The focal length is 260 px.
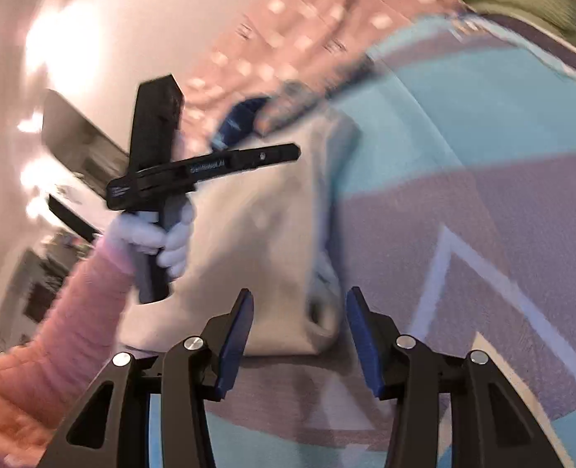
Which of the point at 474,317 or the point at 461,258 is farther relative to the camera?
the point at 461,258

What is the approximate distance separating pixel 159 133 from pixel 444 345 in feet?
0.755

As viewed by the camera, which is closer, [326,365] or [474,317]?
[474,317]

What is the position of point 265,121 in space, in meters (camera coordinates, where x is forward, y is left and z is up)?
(0.393, 0.038, 0.185)

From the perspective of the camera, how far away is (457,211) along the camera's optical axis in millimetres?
128

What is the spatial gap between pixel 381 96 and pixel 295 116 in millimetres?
141

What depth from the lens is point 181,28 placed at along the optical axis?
0.998m

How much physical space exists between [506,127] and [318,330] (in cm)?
21.7

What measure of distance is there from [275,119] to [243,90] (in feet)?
2.665

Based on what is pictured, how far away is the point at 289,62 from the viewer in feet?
2.690

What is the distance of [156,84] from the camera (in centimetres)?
16.2

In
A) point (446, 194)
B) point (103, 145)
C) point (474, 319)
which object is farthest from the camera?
point (103, 145)

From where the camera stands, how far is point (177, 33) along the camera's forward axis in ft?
3.368

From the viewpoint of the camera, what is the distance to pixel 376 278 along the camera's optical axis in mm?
137

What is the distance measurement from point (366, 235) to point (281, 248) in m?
0.065

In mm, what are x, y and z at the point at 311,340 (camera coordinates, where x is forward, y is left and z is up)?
(129, -12, -57)

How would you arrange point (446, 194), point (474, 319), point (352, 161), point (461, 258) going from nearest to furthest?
point (474, 319) → point (461, 258) → point (446, 194) → point (352, 161)

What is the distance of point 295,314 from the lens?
0.477 ft

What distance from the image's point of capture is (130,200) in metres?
0.175

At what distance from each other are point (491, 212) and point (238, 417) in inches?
7.92

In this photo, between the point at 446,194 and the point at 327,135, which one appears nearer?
the point at 446,194

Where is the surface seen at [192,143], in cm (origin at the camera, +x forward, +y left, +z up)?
(129.3, 53.6, 49.6)

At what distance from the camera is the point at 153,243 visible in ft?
0.687
